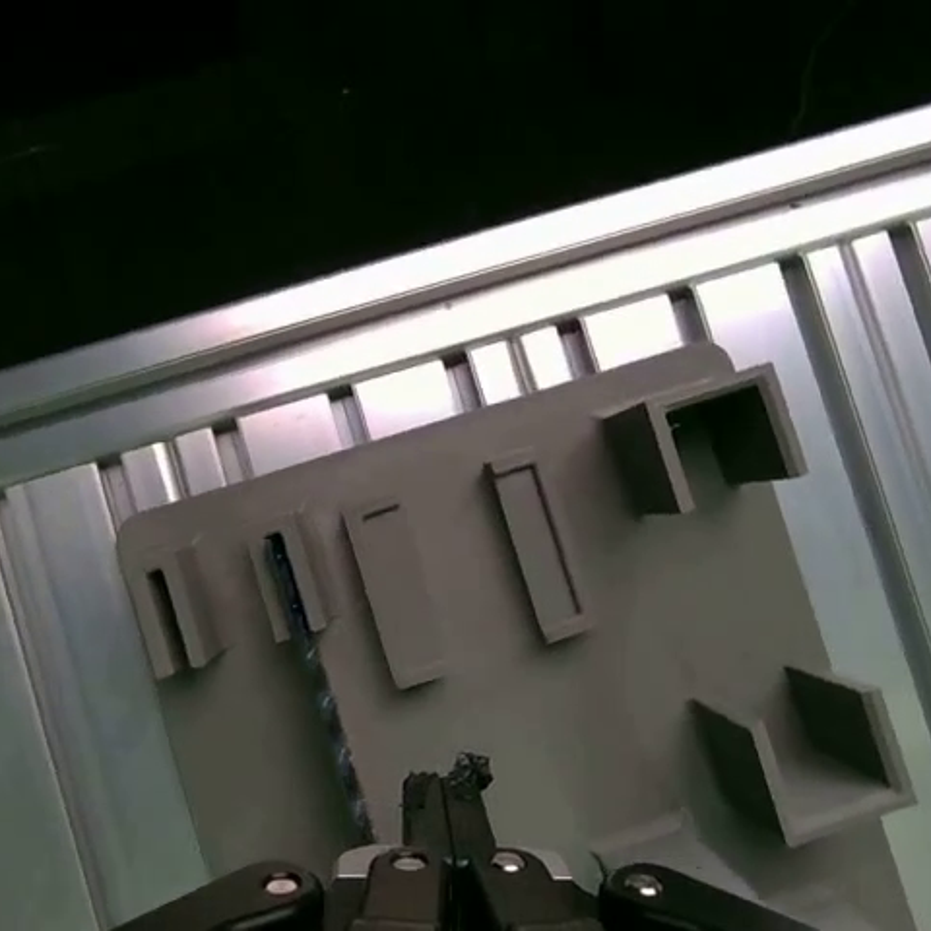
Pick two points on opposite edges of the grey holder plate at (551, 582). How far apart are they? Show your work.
Physical span ≈ 20.7 cm
Edge pixels: (195, 816), (816, 632)
Span in the image = √((816 − 195)² + (816 − 632)²) = 648 px
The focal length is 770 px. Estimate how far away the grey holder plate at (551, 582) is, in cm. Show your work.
Depth = focal length × physical span ÷ span in the image = 770 × 20.7 ÷ 648 = 24.6 cm
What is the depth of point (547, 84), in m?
0.996
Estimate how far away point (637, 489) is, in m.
0.239
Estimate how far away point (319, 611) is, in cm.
22.1
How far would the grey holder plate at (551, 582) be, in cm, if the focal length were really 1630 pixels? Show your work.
Depth = focal length × physical span ÷ span in the image = 1630 × 20.7 ÷ 648 = 52.1 cm
